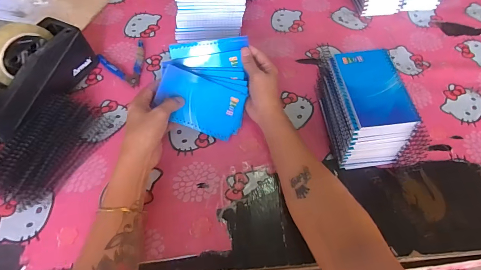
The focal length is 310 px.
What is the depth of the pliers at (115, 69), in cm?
58.7
